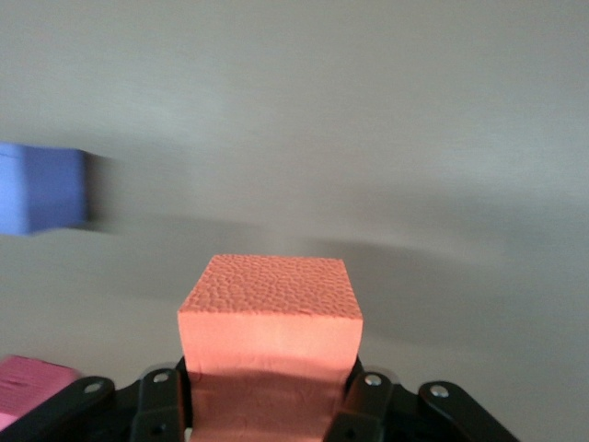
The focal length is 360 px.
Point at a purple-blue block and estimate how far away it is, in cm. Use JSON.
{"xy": [41, 179], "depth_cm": 24.5}
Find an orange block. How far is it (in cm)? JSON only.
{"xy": [271, 324], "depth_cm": 11.3}
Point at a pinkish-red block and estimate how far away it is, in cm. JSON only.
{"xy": [29, 381], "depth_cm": 28.7}
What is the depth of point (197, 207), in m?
0.276
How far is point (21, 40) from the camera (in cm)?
26.5
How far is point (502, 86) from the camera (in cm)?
24.3
